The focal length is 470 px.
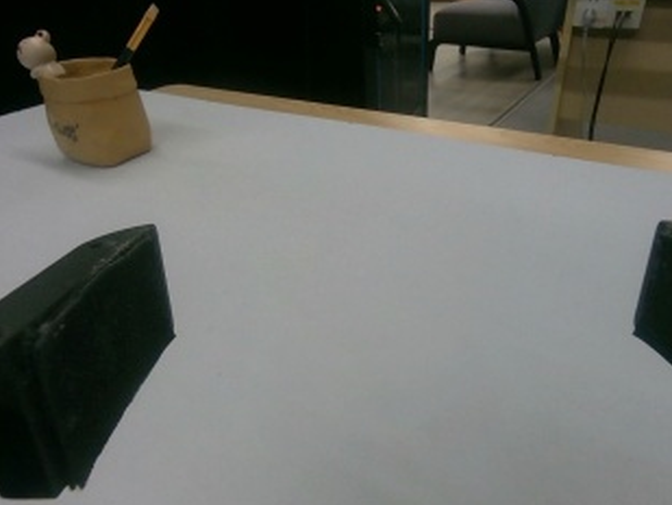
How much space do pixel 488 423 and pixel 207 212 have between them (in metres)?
0.244

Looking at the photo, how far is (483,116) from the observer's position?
8.440 ft

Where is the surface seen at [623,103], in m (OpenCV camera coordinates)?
(0.850, -0.442, 1.337)

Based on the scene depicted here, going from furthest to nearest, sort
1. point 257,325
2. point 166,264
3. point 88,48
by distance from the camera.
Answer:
point 88,48
point 166,264
point 257,325

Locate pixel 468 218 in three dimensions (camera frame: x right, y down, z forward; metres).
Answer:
(0.088, -0.022, 0.307)

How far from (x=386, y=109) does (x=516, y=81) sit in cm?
176.1

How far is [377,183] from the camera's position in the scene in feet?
1.190

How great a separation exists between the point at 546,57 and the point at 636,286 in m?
3.757

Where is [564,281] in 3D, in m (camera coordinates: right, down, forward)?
(0.122, 0.016, 0.244)

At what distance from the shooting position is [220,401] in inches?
7.91

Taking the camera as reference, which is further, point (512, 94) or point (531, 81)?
point (531, 81)

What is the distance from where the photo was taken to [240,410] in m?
0.196

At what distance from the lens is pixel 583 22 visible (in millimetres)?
1286

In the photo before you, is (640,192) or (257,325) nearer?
(257,325)

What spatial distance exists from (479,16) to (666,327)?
3403mm

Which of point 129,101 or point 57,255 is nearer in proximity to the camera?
point 57,255

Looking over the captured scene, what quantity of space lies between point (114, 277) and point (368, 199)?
0.277 metres

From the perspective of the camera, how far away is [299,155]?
0.423m

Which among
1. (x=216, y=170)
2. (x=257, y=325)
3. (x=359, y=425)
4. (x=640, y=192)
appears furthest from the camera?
(x=216, y=170)

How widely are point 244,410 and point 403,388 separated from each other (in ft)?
0.217

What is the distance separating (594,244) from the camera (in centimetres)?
26.8

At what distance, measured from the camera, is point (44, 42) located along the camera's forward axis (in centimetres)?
39.8

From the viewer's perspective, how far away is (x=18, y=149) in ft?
1.596
